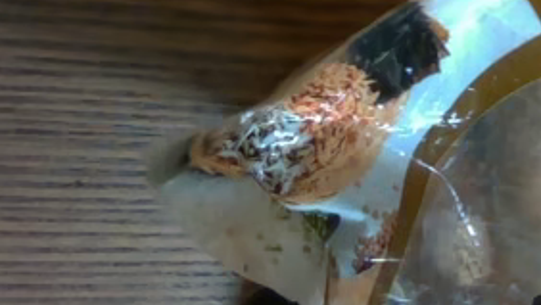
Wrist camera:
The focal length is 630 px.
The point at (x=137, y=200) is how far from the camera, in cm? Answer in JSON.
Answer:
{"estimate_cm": 12.7}
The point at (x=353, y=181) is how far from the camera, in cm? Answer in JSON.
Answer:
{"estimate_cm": 8.6}
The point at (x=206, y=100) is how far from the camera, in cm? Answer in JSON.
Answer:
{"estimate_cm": 11.4}
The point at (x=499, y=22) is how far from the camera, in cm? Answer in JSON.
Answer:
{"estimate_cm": 8.0}
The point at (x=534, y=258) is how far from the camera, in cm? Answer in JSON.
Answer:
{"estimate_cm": 9.4}
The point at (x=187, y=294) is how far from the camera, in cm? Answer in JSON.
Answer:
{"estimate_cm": 14.0}
